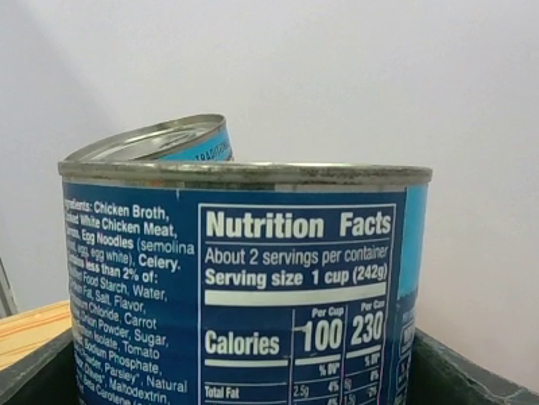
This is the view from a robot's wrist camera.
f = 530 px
**Question:** In this image, is the whiter-lidded can @ (243, 292) less than 4 in from the tips of the fingers? Answer yes or no.
**Answer:** yes

